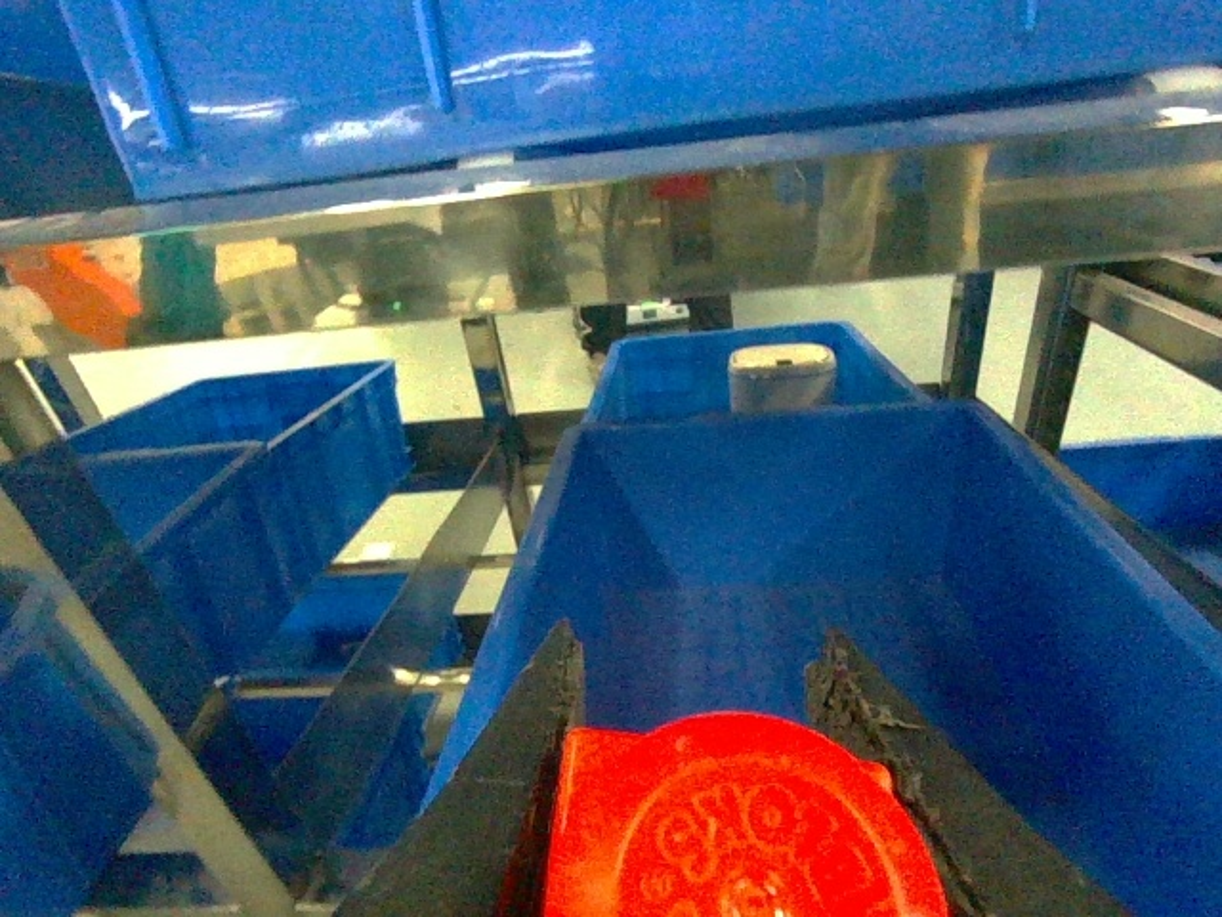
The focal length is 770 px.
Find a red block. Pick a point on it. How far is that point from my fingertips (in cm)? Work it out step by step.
Where the fingertips would meet: pixel (689, 650), depth ≈ 10.1 cm
Red block: pixel (736, 831), depth ≈ 6.5 cm
Ahead = object depth − fingertip depth = 6.5 − 10.1 = -3.6 cm
Right of the fingertips ≈ 0.1 cm
Down from the fingertips ≈ 0.7 cm
Distance = √(ahead² + right² + down²) = √((-3.6)² + 0.1² + 0.7²) = 3.7 cm
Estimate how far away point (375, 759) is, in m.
0.597
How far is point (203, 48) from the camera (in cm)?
25.0
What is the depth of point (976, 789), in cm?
6.8
